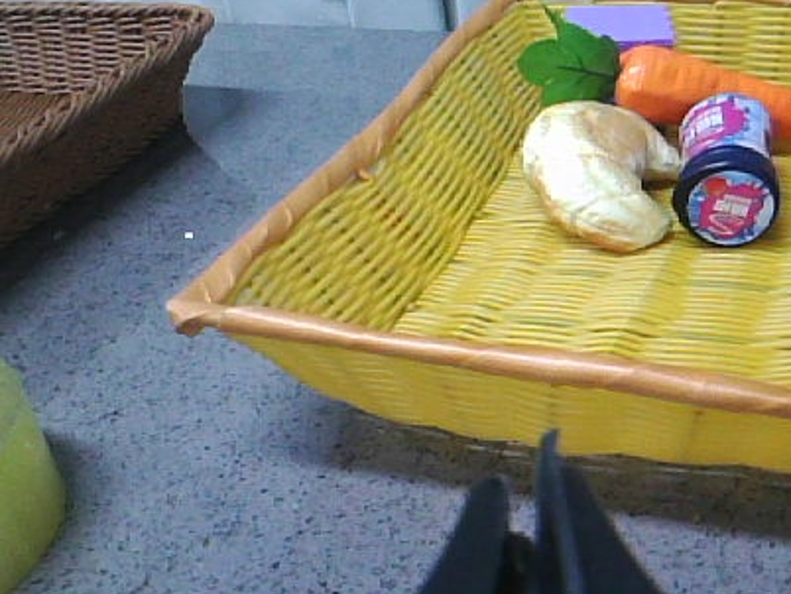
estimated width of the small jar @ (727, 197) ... 4.1 cm.
